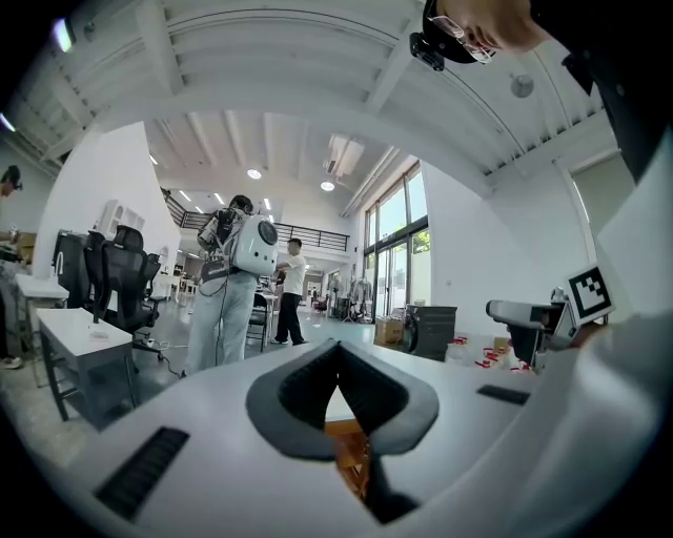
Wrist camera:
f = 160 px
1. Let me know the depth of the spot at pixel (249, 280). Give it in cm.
102.3cm
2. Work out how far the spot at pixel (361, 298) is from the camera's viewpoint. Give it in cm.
485.1cm
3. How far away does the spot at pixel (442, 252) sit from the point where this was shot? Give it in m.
2.371m
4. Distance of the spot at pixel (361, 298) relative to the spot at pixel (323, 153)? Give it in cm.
495.8cm
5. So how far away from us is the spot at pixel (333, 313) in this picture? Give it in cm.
587.6cm
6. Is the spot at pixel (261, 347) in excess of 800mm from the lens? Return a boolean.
true
